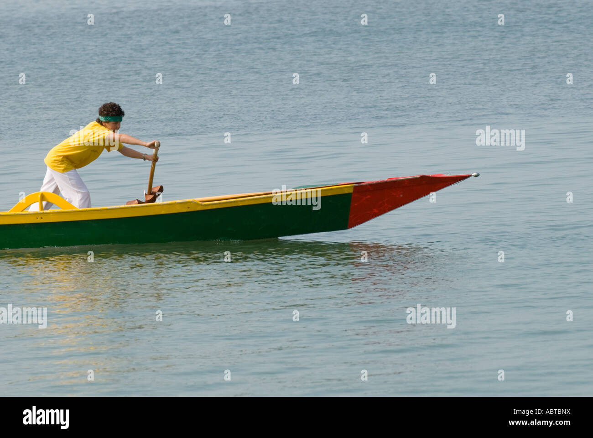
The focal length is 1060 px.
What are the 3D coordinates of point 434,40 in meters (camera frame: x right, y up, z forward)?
(4.37, 5.65, 33.66)

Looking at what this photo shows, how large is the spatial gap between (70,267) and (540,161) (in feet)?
29.7

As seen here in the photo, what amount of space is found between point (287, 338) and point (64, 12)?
39337 mm

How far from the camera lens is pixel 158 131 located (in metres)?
23.1

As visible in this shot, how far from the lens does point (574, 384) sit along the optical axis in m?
7.80

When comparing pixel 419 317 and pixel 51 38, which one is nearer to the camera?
pixel 419 317

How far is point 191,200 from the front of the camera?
12.5m

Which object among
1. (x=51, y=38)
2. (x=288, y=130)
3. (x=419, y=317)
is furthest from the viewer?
(x=51, y=38)

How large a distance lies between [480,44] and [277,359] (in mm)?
25747

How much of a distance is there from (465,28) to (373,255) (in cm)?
2509

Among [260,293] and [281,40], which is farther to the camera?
[281,40]

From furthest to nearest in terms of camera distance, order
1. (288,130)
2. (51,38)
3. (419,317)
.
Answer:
(51,38) → (288,130) → (419,317)

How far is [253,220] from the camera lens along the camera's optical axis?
12.8 meters

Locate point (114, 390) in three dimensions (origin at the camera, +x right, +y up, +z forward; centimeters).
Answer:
(-139, -131, 811)

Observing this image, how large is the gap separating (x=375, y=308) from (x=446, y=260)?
7.49 feet

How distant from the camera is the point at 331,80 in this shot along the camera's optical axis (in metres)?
28.1

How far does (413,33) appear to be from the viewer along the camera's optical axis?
3512 cm

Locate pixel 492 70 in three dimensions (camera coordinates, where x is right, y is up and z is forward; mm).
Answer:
(5319, 4043, 28781)

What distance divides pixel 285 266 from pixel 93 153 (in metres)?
2.71

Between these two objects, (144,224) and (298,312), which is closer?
(298,312)

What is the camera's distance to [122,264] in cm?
1234

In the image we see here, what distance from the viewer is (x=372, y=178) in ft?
56.7

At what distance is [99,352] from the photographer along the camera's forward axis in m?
8.98
